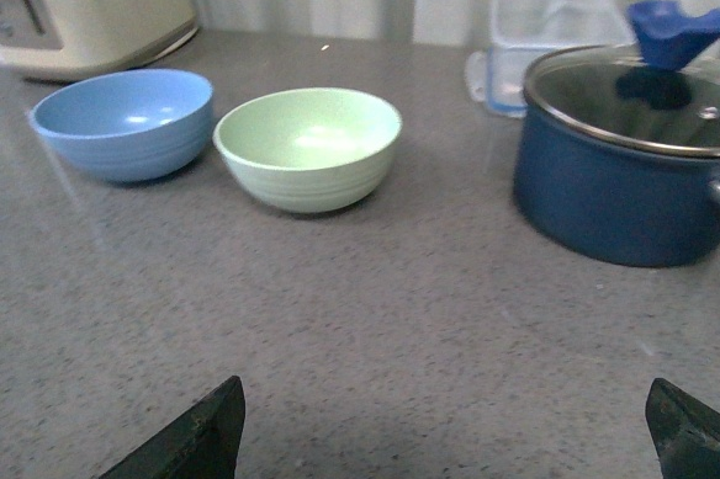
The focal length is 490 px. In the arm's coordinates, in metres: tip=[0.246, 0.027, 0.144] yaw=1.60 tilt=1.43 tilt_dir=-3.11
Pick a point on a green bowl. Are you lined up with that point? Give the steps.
Green bowl: at (310, 147)
Where the gripper would land if lowered vertically: below the picture
Error right in the picture ≈ -0.082 m
Error up in the picture ≈ 0.324 m
Picture right, in the arm's axes = (cos(yaw), sin(yaw)) = (cos(1.60), sin(1.60)) = (-0.029, 1.000)
Picture up, in the arm's axes = (-sin(yaw), cos(yaw)) = (-1.000, -0.029)
Move = error right × picture right + error up × picture up = -0.082 × (-0.029, 1.000) + 0.324 × (-1.000, -0.029) = (-0.322, -0.091) m
Goal = tip + move = (0.246, 0.027) + (-0.322, -0.091) = (-0.076, -0.064) m
Length of the move = √((-0.322)² + (-0.091)²) = 0.335 m
Lined up (within 0.02 m)? 0.335 ≥ 0.02, so no
